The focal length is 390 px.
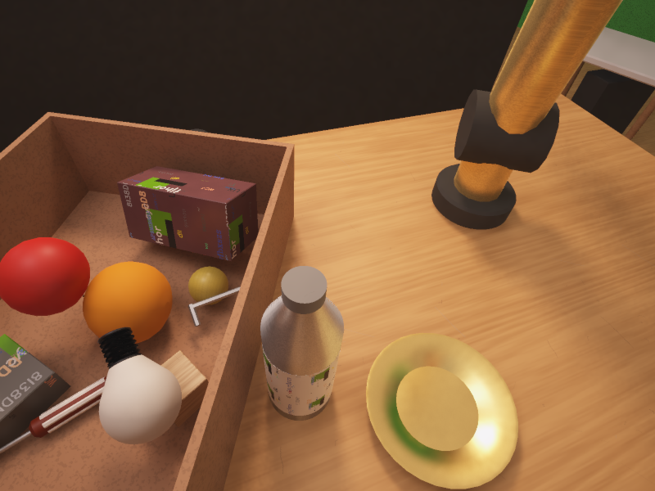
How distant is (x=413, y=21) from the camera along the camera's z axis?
82.1cm

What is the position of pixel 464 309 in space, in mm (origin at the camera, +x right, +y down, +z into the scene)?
(164, 77, 462)

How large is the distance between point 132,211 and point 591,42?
0.499m

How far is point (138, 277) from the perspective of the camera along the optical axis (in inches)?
14.34

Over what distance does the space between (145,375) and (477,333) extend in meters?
0.345

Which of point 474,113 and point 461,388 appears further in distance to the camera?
point 474,113

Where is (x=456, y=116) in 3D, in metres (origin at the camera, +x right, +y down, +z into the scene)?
(0.253, -0.253, 0.757)

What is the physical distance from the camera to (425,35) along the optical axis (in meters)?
0.856

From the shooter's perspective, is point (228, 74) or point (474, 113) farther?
point (228, 74)

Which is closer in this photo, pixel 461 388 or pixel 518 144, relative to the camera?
pixel 461 388

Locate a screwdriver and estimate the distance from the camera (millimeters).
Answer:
[62,412], 338 millimeters

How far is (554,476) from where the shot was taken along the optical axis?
350 mm

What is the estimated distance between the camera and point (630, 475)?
0.355 metres

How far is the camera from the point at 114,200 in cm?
53.7

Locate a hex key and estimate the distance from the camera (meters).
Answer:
(208,302), 0.409 meters

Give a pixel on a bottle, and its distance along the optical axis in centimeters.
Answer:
(301, 344), 26.6 centimeters

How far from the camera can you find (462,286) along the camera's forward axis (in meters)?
0.485

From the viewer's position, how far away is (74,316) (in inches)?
16.46

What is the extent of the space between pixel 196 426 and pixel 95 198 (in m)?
0.419

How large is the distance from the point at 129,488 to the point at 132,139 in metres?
0.371
